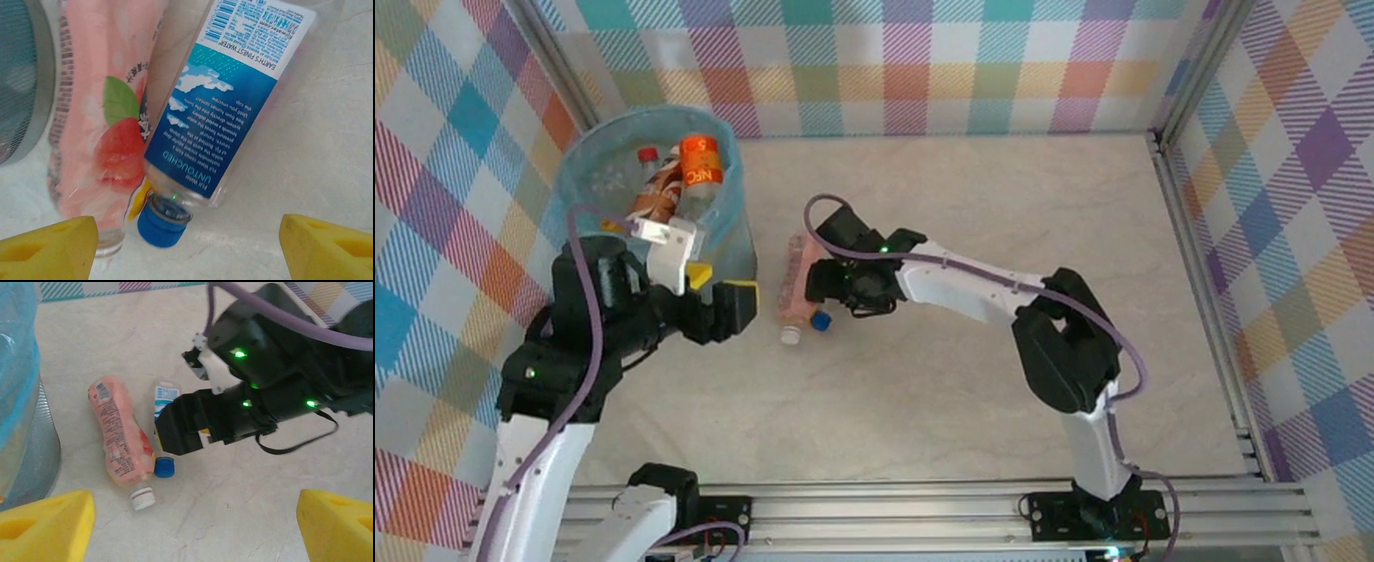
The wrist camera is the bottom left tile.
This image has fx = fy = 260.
How far apart sideways are the gripper tips and the pink bottle at <116, 435>, and in what direction, in cm? Answer in JSON. Positive means right. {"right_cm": -10.8}
Along the gripper's forward direction, how far do the fingertips have left to the pink bottle at <116, 435>, in cm? Answer in JSON. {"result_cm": 23.5}
